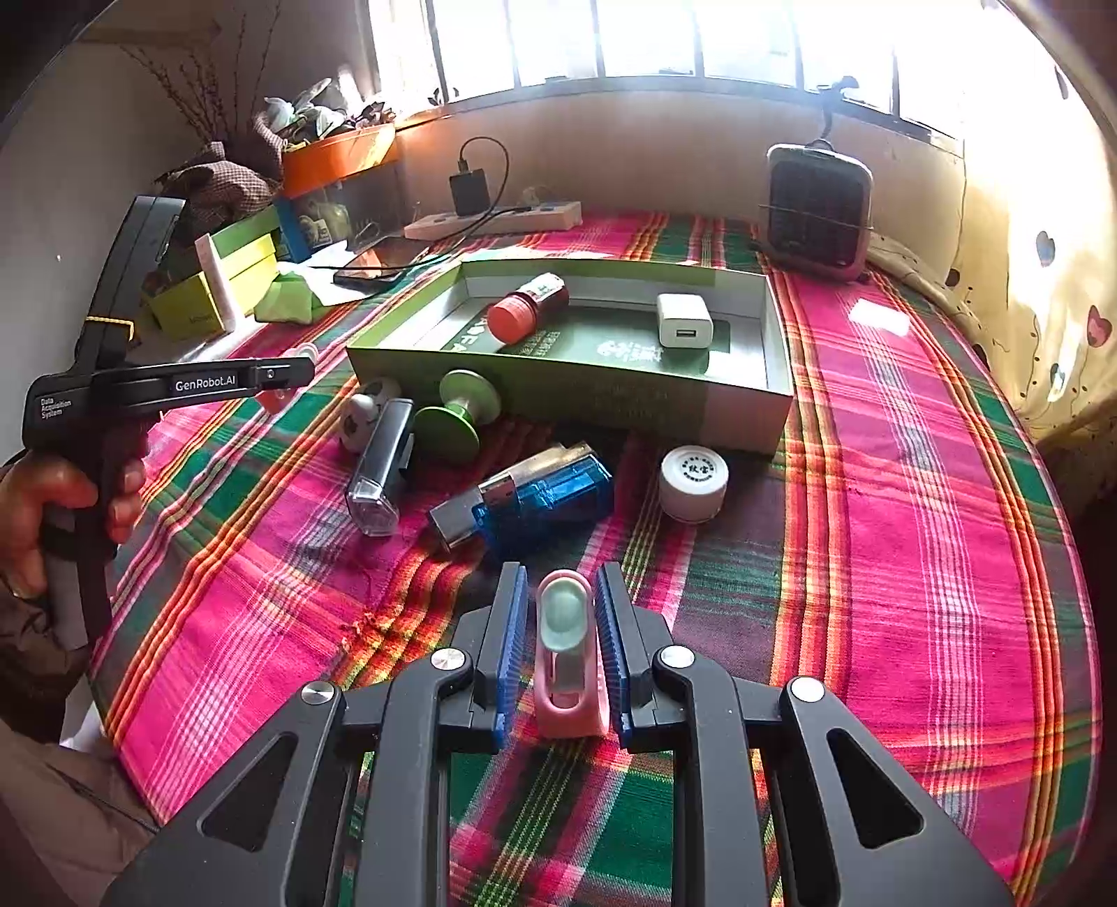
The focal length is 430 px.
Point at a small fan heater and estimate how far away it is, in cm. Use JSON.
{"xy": [817, 209], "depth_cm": 29.5}
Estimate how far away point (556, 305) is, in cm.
27.4
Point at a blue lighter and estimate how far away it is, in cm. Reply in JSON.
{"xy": [537, 499], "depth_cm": 15.5}
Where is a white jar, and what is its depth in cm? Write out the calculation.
Pixel: (694, 483)
Edge pixels: (683, 523), (700, 446)
Apparent span = sqrt((700 - 683)^2 + (523 - 446)^2) = 79 px
True span ≈ 3.1 cm
Distance from the camera = focal length * true span / apparent span = 430 * 3.1 / 79 = 16.9 cm
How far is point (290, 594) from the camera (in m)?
0.154
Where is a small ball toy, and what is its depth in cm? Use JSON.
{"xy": [363, 411], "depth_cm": 20.7}
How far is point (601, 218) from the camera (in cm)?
51.4
